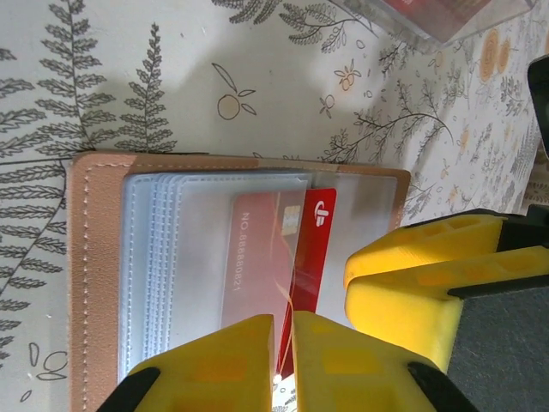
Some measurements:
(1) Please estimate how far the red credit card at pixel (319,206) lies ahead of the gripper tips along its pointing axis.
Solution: 50 millimetres.
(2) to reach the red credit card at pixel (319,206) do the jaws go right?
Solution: Yes.
